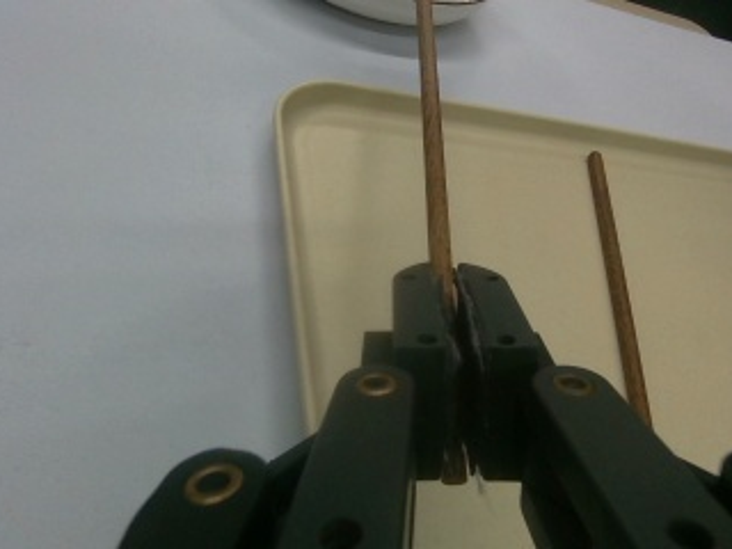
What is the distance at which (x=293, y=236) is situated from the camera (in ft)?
0.601

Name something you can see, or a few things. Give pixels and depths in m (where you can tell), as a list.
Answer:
- beige tray [307, 264]: 0.179 m
- brown chopstick [433, 149]

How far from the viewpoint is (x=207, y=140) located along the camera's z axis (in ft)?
0.679

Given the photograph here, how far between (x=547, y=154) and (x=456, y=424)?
223mm

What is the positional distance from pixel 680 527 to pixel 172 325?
0.141 m

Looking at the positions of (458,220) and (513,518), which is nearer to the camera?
(513,518)

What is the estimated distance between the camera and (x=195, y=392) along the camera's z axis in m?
0.145

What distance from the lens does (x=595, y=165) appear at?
0.269 meters

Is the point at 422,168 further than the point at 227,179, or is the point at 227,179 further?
the point at 422,168

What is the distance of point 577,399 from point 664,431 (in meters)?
0.146

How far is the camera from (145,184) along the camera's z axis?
18.5 cm

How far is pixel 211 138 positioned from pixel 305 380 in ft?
0.387

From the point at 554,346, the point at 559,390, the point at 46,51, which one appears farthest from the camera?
the point at 46,51

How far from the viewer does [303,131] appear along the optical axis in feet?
0.721

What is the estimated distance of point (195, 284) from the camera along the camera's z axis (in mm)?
166

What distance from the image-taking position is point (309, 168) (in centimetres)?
20.8

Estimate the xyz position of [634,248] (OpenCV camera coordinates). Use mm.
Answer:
(136, -13, 242)

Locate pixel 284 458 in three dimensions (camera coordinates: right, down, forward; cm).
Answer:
(-1.1, 2.5, 6.7)
